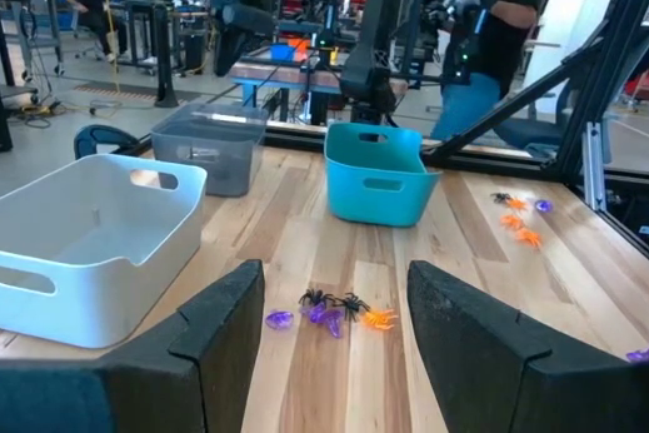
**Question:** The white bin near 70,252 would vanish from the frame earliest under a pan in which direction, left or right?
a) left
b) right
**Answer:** b

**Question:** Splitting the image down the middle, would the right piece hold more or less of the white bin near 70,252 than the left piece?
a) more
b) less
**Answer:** b

